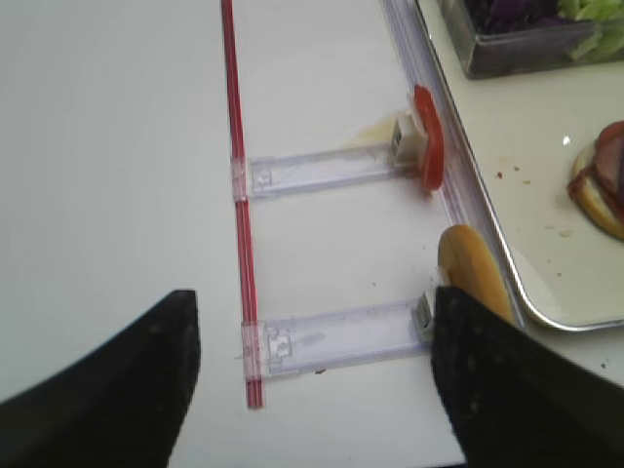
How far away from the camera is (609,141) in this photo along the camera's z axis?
14.22 inches

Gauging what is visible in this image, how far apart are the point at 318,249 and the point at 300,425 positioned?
0.123m

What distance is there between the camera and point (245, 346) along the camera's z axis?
333mm

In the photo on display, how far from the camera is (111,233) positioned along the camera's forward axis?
1.252 ft

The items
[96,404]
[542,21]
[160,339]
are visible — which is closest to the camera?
[96,404]

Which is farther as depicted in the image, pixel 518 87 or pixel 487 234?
pixel 518 87

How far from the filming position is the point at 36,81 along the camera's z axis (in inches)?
18.36

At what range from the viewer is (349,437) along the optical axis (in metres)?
0.302

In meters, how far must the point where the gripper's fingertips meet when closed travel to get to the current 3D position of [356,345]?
0.219

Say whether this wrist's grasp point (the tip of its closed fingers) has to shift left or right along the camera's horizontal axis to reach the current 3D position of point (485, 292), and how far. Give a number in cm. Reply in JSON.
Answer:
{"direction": "right", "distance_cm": 8.8}

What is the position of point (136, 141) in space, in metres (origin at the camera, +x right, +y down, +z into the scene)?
(-0.156, -0.062, 0.424)

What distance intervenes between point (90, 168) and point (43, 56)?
0.158m

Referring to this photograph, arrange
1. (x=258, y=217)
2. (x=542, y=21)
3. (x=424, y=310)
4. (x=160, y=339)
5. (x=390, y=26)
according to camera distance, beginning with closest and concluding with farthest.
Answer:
(x=160, y=339)
(x=424, y=310)
(x=258, y=217)
(x=542, y=21)
(x=390, y=26)

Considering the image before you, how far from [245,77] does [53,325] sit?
0.871 feet

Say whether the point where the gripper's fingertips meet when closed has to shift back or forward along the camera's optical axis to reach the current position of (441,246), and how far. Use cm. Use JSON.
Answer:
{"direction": "forward", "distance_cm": 18.7}

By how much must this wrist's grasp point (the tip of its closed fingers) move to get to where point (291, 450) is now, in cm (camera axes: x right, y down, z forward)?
(-1.5, 12.1, 17.9)

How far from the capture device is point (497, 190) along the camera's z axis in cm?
38.0

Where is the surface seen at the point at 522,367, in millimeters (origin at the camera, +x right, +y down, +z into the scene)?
(34, 25, 79)

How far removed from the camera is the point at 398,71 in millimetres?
448

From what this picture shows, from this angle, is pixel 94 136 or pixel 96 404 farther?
pixel 94 136

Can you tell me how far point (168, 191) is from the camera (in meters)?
0.398

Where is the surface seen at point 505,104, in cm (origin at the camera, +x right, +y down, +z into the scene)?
(16.8, -9.4, 42.0)

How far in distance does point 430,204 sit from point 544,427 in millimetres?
319

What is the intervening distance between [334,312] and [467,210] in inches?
5.18

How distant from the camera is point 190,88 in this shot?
17.78 inches

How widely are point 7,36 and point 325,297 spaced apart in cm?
43.6

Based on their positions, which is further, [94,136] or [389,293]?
[94,136]
